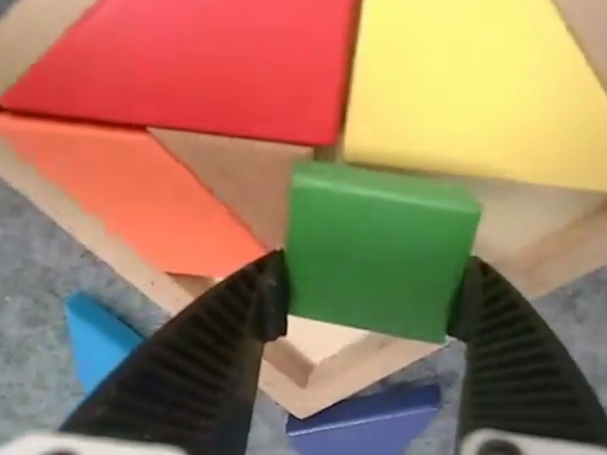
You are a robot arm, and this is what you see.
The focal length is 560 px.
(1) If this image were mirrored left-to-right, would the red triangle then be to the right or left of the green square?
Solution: Right
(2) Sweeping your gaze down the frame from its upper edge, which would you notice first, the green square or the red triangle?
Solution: The red triangle
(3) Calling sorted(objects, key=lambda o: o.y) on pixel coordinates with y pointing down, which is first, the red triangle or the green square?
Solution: The red triangle
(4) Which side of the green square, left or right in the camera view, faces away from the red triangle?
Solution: Right
